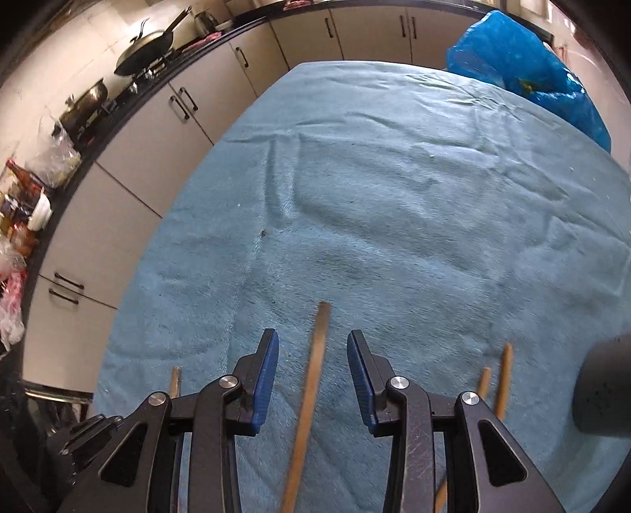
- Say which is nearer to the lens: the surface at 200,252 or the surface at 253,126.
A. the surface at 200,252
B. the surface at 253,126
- A
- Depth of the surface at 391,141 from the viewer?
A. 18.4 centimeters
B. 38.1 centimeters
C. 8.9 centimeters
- A
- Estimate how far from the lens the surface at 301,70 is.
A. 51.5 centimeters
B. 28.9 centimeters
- B
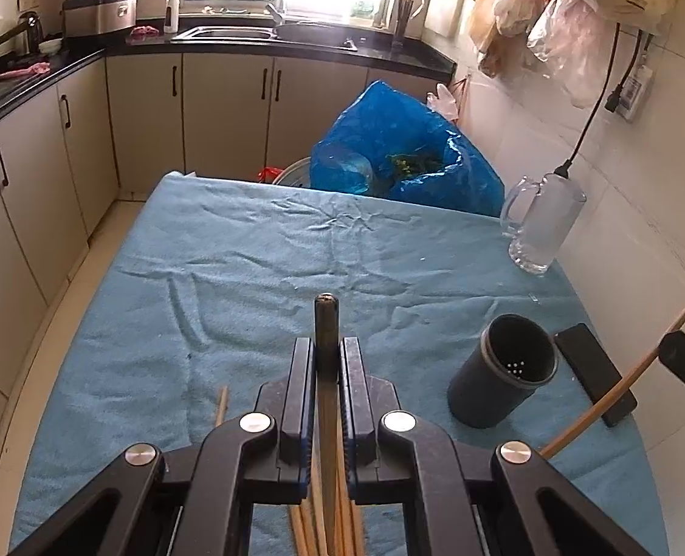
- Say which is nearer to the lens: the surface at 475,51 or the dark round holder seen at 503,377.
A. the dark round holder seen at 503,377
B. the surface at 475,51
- A
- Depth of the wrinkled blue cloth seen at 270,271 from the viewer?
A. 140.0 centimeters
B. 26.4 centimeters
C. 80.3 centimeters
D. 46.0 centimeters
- D
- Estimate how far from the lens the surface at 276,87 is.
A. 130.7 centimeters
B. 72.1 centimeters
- A
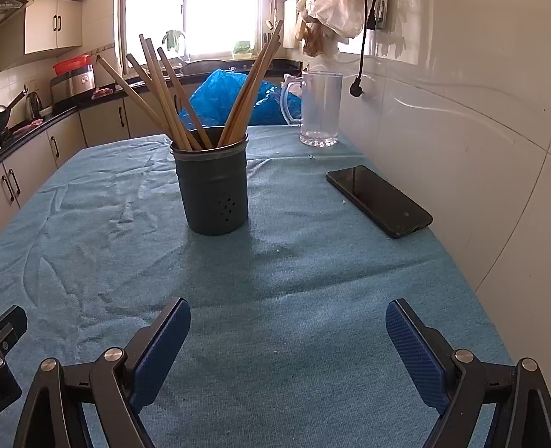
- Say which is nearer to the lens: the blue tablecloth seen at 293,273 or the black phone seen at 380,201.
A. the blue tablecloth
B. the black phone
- A
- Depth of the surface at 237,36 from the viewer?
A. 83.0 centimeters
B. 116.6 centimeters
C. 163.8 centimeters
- C
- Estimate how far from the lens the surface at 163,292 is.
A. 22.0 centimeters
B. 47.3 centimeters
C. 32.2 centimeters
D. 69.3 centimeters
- A
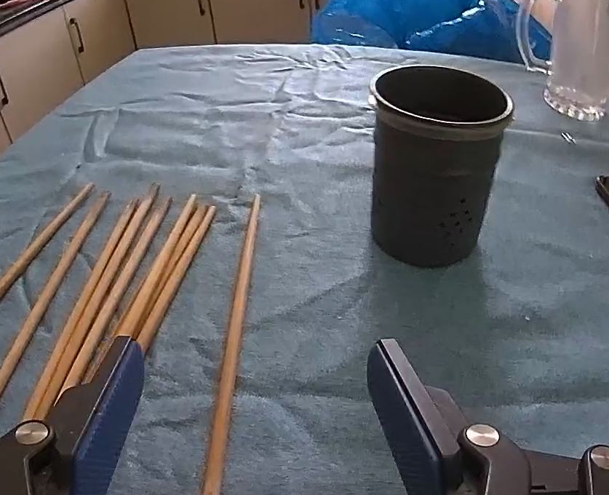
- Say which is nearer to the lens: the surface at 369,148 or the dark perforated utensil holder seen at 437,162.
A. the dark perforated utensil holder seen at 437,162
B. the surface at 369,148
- A
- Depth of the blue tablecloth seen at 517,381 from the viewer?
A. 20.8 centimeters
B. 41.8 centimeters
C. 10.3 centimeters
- A
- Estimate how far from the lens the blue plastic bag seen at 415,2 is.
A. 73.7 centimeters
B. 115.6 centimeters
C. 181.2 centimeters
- A
